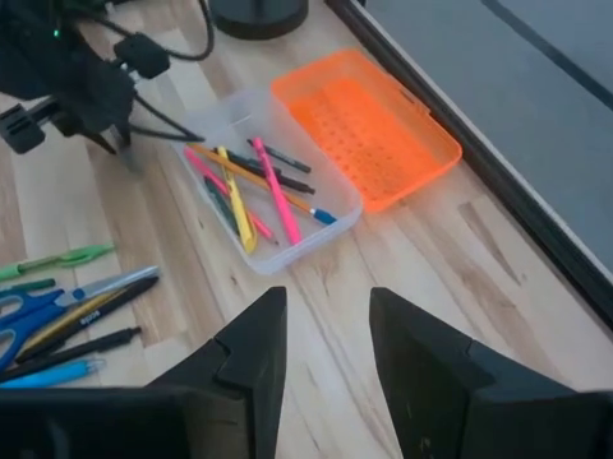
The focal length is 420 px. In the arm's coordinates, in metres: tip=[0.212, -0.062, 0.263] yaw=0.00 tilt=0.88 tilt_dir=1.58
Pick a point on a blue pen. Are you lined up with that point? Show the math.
Blue pen: at (68, 371)
Spot straight below the gripper: (305, 418)
Error right in the picture ≈ -0.211 m
Error up in the picture ≈ 0.038 m
Picture right, in the arm's axes = (cos(yaw), sin(yaw)) = (cos(0.00), sin(0.00)) = (1.000, 0.000)
Picture up, in the arm's axes = (-sin(yaw), cos(yaw)) = (0.000, 1.000)
Move = error right × picture right + error up × picture up = -0.211 × (1.000, 0.000) + 0.038 × (0.000, 1.000) = (-0.211, 0.038) m
Goal = tip + move = (0.212, -0.062) + (-0.211, 0.038) = (0.001, -0.024) m
Length of the move = √((-0.211)² + 0.038²) = 0.214 m
Lined up (within 0.02 m)? 0.214 ≥ 0.02, so no
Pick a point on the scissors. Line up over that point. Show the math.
Scissors: at (42, 307)
Spot straight below the gripper: (305, 418)
Error right in the picture ≈ -0.252 m
Error up in the picture ≈ 0.098 m
Picture right, in the arm's axes = (cos(yaw), sin(yaw)) = (cos(0.00), sin(0.00)) = (1.000, 0.000)
Picture up, in the arm's axes = (-sin(yaw), cos(yaw)) = (0.000, 1.000)
Move = error right × picture right + error up × picture up = -0.252 × (1.000, 0.000) + 0.098 × (0.000, 1.000) = (-0.252, 0.098) m
Goal = tip + move = (0.212, -0.062) + (-0.252, 0.098) = (-0.040, 0.036) m
Length of the move = √((-0.252)² + 0.098²) = 0.270 m
Lined up before the move (within 0.02 m)? 0.270 ≥ 0.02, so no
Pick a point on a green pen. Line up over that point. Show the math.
Green pen: at (77, 256)
Spot straight below the gripper: (305, 418)
Error right in the picture ≈ -0.233 m
Error up in the picture ≈ 0.154 m
Picture right, in the arm's axes = (cos(yaw), sin(yaw)) = (cos(0.00), sin(0.00)) = (1.000, 0.000)
Picture up, in the arm's axes = (-sin(yaw), cos(yaw)) = (0.000, 1.000)
Move = error right × picture right + error up × picture up = -0.233 × (1.000, 0.000) + 0.154 × (0.000, 1.000) = (-0.233, 0.154) m
Goal = tip + move = (0.212, -0.062) + (-0.233, 0.154) = (-0.021, 0.092) m
Length of the move = √((-0.233)² + 0.154²) = 0.279 m
Lined up before the move (within 0.02 m)? 0.279 ≥ 0.02, so no
